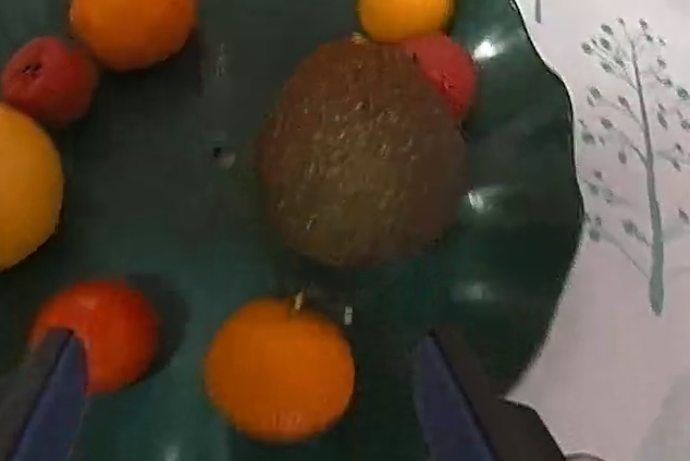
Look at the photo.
Query: will need to grip the brown kiwi located at <359, 160>, how wide is it
Result: 55 millimetres.
Query: Compare the depth of the brown kiwi located at <359, 160> and the green plate located at <160, 209>; which is closer to the camera?
Result: The brown kiwi.
Query: What's the depth of the red tomato located at <106, 313> in this frame?
Result: 181 millimetres.
